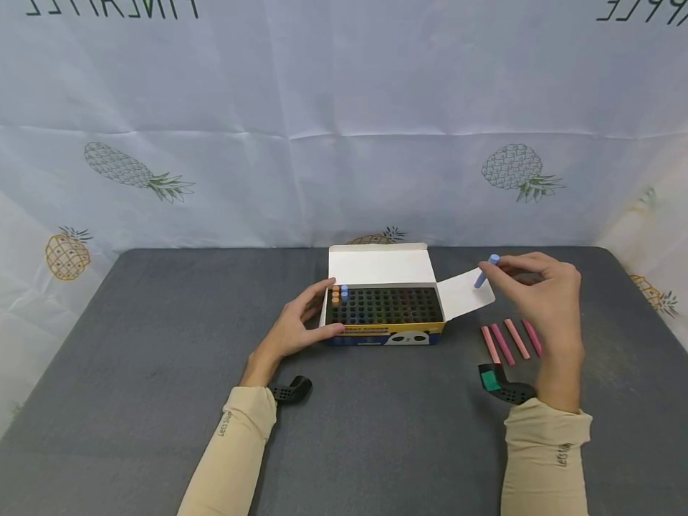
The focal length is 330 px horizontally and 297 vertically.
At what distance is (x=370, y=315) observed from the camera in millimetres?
502

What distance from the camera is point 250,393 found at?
42.7 cm

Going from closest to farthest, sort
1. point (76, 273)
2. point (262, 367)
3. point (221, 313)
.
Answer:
1. point (262, 367)
2. point (221, 313)
3. point (76, 273)

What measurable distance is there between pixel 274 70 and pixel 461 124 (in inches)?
10.15

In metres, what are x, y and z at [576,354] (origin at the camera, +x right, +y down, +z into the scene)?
(0.242, 0.111, 0.341)

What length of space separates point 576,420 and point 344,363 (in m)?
0.30

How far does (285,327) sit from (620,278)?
2.097 feet

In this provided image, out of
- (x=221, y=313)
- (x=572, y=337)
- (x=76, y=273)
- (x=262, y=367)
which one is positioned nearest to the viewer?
(x=572, y=337)

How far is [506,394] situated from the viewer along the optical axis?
364 mm

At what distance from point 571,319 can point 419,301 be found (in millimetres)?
212

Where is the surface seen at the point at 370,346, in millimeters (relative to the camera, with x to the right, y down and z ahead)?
(42, 158, 533)

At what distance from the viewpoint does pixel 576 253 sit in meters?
0.68

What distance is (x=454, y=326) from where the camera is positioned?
0.55 meters

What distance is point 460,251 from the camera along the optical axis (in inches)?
26.68

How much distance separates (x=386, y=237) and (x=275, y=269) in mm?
229

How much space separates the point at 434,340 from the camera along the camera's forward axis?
1.732 ft

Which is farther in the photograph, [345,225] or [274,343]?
[345,225]

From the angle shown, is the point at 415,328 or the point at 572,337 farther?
the point at 415,328

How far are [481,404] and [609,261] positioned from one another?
0.45 meters

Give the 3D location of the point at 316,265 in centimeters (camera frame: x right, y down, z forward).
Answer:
(-5.5, 1.7, 65.4)

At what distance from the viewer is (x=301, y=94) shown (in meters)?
0.41

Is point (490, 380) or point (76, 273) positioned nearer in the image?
point (490, 380)

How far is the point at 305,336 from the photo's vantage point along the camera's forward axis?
1.563 feet
